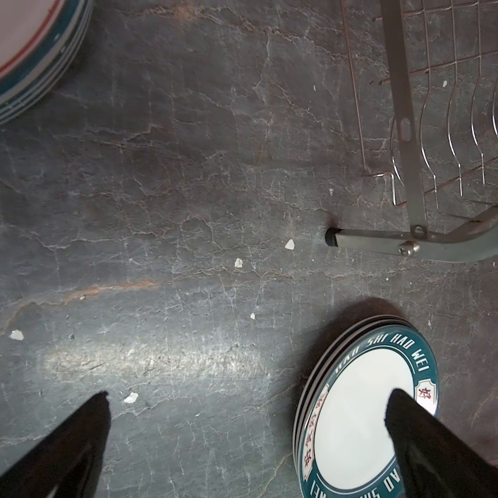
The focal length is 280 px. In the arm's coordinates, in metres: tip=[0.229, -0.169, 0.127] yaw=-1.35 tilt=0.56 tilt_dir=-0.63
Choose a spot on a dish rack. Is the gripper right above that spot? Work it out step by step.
Dish rack: pixel (479, 175)
Going straight down, the gripper lands at: (178, 305)
Offset right in the picture ≈ 0.365 m
Offset up in the picture ≈ 0.105 m
Picture right, in the arm's axes = (cos(yaw), sin(yaw)) = (cos(-1.35), sin(-1.35)) = (0.219, -0.976)
Picture up, in the arm's axes = (-sin(yaw), cos(yaw)) = (0.976, 0.219)
Move = offset right × picture right + offset up × picture up = 0.365 × (0.219, -0.976) + 0.105 × (0.976, 0.219) = (0.182, -0.333) m
New position = tip + move = (0.229, -0.169) + (0.182, -0.333) = (0.411, -0.502) m
Length of the move = √(0.182² + (-0.333)²) = 0.379 m
Lined up (within 0.02 m)? 0.379 ≥ 0.02, so no
